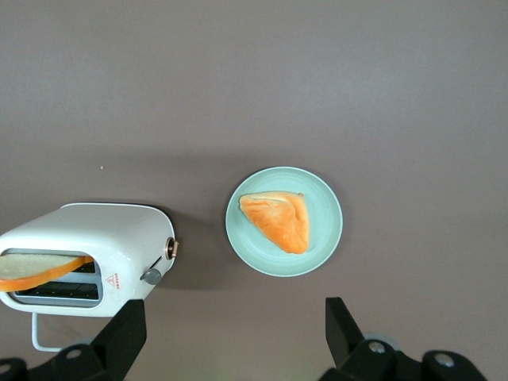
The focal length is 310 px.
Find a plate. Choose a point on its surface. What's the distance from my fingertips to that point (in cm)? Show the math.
Where the fingertips would meet: at (238, 296), depth: about 15.5 cm
Plate: at (258, 252), depth: about 56.0 cm
Forward = object depth - fingertip depth = 56.0 - 15.5 = 40.5 cm
Right of the fingertips: about 1.1 cm
Down from the fingertips: about 5.8 cm
Straight-line distance = sqrt(forward^2 + right^2 + down^2) = sqrt(40.5^2 + 1.1^2 + 5.8^2) = 40.9 cm
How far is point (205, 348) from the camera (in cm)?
62.7
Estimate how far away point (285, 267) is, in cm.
55.4
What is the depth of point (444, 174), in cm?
51.3
